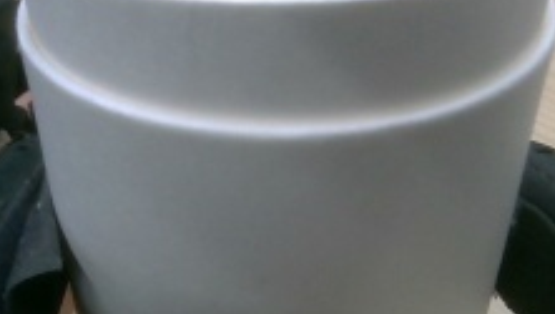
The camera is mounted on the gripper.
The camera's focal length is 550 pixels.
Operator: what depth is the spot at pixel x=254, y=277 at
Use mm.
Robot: About 53 millimeters
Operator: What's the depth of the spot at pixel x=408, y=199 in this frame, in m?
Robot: About 0.051 meters
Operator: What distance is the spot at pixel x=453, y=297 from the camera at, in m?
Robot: About 0.065 meters
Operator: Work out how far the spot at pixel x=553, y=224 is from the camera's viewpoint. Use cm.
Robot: About 8.0 centimeters
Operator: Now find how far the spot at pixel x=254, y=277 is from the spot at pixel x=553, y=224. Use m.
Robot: About 0.048 meters
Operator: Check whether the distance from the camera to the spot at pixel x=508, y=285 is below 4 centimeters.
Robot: No
